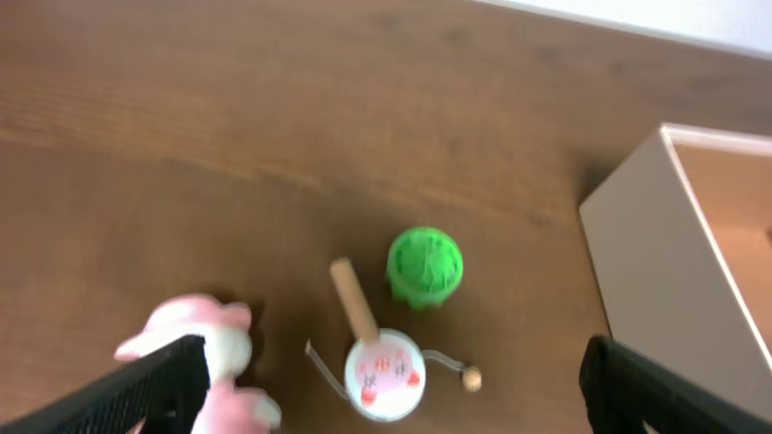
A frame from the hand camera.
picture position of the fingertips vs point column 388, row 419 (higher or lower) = higher
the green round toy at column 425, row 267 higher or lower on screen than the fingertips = higher
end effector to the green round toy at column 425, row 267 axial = 0.148m
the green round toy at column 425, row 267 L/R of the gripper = right
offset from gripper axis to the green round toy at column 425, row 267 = right: 0.025m, down: 0.071m
